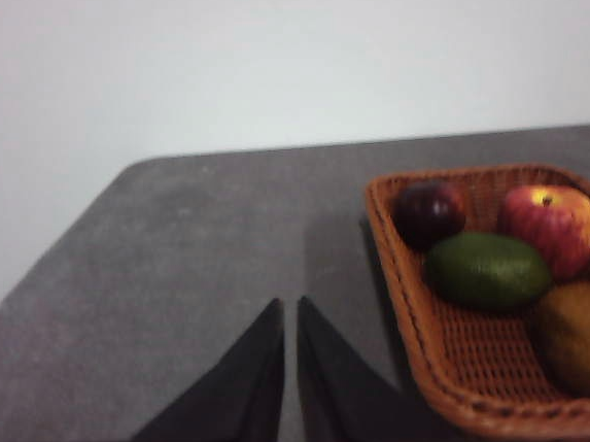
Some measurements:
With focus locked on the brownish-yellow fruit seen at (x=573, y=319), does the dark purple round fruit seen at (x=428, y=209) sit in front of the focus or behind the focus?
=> Behind the focus.
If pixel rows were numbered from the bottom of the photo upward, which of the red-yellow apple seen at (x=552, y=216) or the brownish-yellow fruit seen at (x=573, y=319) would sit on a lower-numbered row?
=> The brownish-yellow fruit.
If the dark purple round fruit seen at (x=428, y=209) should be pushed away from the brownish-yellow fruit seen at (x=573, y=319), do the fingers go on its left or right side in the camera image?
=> Right.
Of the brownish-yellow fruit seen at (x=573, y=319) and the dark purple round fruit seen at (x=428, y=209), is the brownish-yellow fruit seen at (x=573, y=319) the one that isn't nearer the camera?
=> No.
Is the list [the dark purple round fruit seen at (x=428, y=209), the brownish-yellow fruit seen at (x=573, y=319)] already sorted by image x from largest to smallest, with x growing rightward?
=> No.
